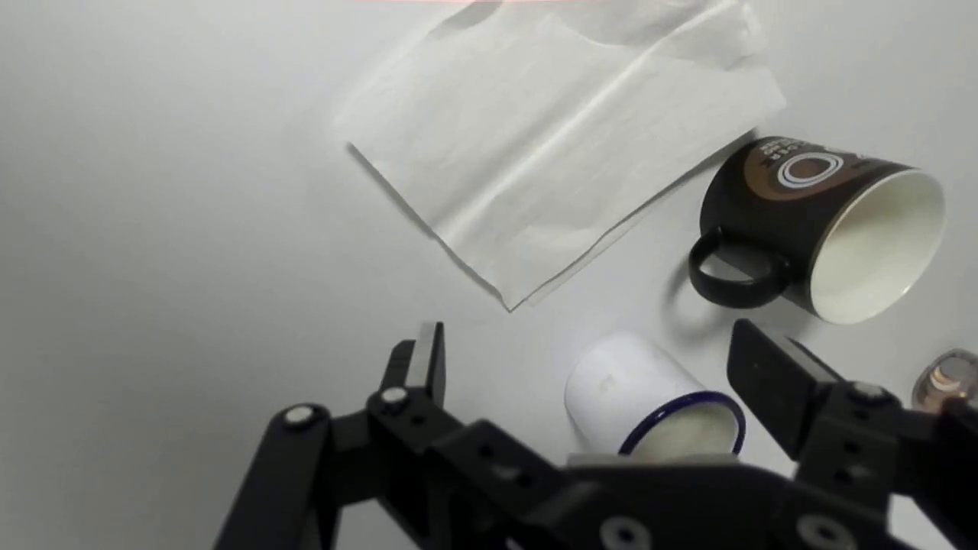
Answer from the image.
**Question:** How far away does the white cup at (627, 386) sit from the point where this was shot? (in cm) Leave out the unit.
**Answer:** 32.8

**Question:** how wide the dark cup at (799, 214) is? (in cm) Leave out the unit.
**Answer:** 8.9

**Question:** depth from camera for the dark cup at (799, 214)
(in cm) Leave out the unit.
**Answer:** 27.9

